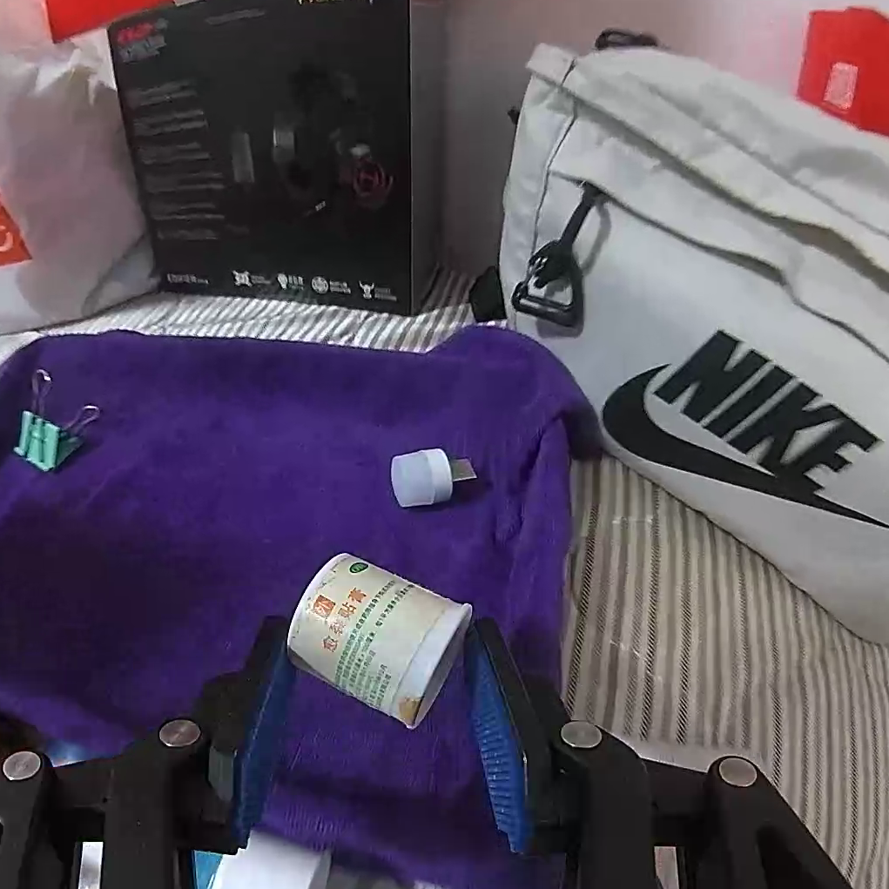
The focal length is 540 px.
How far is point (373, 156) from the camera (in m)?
0.266
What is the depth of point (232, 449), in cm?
26.2
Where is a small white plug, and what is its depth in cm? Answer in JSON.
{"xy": [422, 478], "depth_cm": 22.0}
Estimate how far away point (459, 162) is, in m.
0.326
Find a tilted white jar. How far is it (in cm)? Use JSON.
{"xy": [379, 639], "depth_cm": 10.0}
